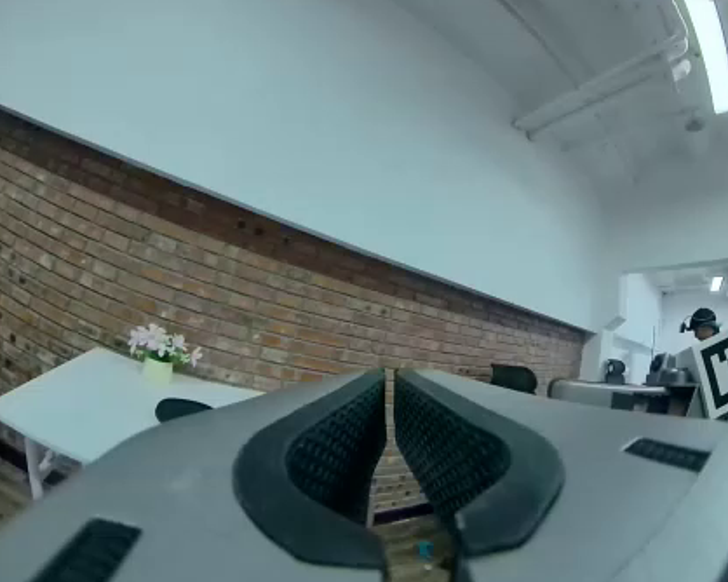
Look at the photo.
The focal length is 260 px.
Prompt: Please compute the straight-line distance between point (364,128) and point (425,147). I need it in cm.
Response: It's about 35.1 centimetres.

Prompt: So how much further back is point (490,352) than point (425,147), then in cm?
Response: I'd say 42.4 centimetres.

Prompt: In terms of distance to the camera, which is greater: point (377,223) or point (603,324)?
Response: Point (603,324), I'd say.

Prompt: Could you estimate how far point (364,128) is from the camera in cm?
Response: Point (364,128) sits about 104.0 centimetres away.

